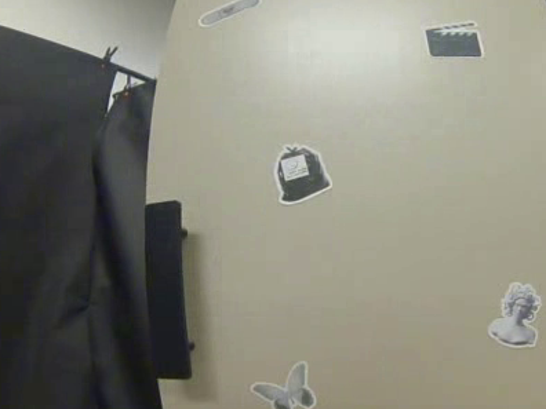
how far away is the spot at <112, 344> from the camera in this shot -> Roughly 95.9 centimeters
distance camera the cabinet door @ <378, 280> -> Roughly 29.5 centimeters
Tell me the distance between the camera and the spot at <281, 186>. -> Roughly 33.4 centimeters
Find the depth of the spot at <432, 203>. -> Roughly 29.9 centimeters
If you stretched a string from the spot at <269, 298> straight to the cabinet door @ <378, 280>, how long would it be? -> Roughly 8.1 centimeters
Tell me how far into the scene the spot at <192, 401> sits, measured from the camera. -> Roughly 31.1 centimeters
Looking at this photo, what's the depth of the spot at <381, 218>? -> Roughly 30.6 centimeters
